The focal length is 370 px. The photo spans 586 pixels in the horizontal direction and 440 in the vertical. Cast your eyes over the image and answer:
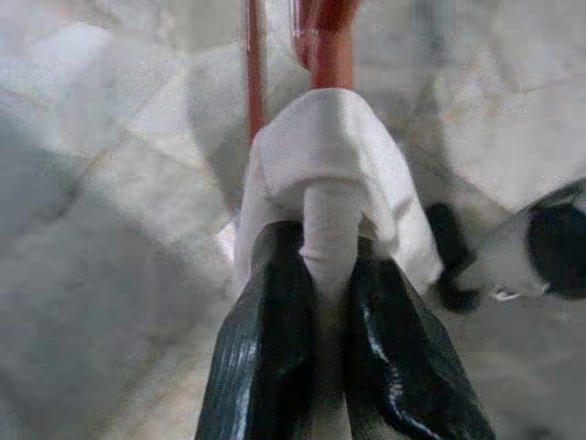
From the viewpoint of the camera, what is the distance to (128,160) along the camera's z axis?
0.652m

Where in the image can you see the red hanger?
(329, 40)

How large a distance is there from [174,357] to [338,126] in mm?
631

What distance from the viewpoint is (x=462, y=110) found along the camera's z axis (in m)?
0.683

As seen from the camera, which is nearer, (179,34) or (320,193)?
(320,193)

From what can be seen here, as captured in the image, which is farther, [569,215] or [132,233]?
[132,233]

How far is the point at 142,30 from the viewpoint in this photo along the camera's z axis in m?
0.678

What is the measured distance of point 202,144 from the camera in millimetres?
660

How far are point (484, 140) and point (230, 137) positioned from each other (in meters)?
0.471

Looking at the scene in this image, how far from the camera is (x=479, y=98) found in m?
0.688

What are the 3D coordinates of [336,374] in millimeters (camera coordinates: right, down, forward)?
(8, 29, 70)

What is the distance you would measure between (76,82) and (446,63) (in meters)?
0.687

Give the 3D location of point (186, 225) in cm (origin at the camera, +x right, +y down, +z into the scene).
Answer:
(-18.9, 0.8, 64.3)

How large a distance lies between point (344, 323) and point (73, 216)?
694 mm

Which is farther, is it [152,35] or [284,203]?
[152,35]

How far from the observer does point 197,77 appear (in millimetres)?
672

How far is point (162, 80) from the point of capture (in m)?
0.670

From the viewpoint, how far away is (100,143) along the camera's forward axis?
25.76 inches
